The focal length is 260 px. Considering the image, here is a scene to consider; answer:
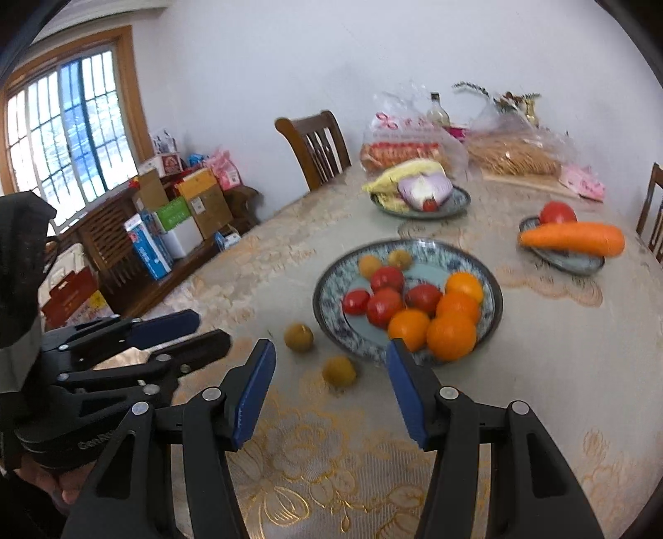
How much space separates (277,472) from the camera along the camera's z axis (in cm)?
12.9

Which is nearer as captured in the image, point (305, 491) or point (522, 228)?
point (305, 491)

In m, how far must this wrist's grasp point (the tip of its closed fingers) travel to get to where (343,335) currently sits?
0.075

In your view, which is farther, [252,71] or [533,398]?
[252,71]

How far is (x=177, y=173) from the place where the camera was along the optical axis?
1.466 m

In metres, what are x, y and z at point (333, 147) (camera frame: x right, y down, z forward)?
(0.006, -0.588, 1.041)

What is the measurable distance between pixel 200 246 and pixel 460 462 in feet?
5.595

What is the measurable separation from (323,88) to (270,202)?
33.94 inches

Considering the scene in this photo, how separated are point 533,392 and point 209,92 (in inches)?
80.96

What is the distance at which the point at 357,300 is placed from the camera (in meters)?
0.216

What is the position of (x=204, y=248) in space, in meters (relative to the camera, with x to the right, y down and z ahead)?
(-0.797, -0.189, 1.439)

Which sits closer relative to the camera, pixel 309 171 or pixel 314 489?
pixel 314 489

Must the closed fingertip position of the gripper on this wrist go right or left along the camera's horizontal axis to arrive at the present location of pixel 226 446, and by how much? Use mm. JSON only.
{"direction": "left", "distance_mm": 32}

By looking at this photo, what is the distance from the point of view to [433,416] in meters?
0.065

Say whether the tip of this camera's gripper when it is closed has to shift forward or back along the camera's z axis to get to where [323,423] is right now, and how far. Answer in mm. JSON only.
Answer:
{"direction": "forward", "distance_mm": 27}

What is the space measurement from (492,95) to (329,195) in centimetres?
94.5

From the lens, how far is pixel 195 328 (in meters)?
0.165

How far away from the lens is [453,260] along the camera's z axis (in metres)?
0.255

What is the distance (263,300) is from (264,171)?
1504 millimetres

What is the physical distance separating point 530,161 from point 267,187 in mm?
1529

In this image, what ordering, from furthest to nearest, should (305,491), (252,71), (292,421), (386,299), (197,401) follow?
(252,71)
(386,299)
(292,421)
(305,491)
(197,401)

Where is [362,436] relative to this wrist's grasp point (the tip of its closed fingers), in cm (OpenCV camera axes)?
(1.9, 6.8, 1.4)

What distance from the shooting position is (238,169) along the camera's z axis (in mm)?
1599

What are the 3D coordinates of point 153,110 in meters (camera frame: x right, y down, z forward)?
(-1.441, -1.359, 1.328)

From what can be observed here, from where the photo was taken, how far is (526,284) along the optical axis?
0.220m

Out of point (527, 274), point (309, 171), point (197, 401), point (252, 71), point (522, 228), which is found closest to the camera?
point (197, 401)

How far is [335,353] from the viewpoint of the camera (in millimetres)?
204
